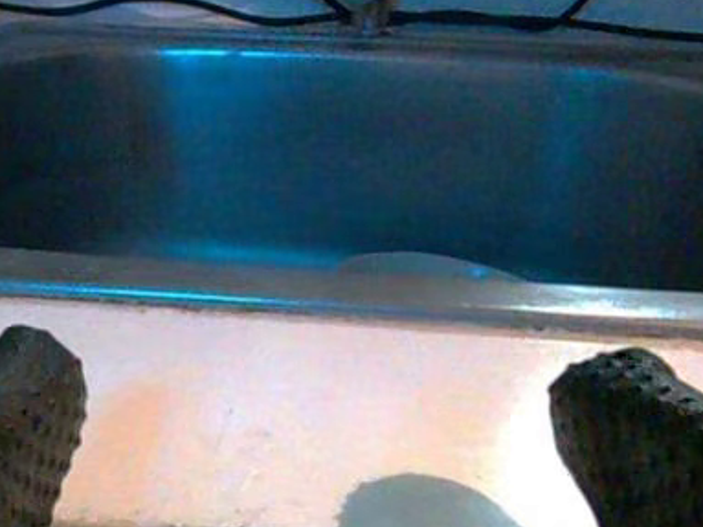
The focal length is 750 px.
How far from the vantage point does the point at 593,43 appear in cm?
54.8

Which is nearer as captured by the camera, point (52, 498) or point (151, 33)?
point (52, 498)

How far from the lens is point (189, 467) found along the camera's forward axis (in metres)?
0.119

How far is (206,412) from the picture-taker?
0.132 meters

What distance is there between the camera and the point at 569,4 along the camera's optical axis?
582mm

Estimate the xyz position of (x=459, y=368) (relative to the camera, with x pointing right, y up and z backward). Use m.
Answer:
(0.022, -0.022, -0.153)

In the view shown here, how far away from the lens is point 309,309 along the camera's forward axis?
0.544ft

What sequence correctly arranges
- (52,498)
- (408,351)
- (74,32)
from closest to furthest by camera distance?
(52,498)
(408,351)
(74,32)

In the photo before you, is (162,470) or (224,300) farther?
(224,300)

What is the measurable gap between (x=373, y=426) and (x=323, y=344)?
2.8cm

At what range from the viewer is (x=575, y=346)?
0.164 m

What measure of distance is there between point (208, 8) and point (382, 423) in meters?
0.508

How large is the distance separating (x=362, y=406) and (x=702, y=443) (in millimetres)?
70

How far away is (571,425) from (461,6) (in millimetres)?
536

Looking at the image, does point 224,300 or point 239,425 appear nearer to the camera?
point 239,425

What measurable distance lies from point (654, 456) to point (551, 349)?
0.079 meters

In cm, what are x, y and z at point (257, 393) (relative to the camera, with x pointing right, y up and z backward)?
(-1.8, -2.5, -13.9)

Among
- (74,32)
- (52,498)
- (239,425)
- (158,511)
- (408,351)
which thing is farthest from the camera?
(74,32)

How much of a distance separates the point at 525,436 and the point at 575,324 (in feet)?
0.144

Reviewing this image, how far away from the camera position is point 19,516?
0.074 m

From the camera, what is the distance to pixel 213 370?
5.67 inches

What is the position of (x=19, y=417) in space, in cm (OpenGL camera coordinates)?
(-3.7, -1.7, -7.6)

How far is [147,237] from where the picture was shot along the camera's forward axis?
1.714 feet
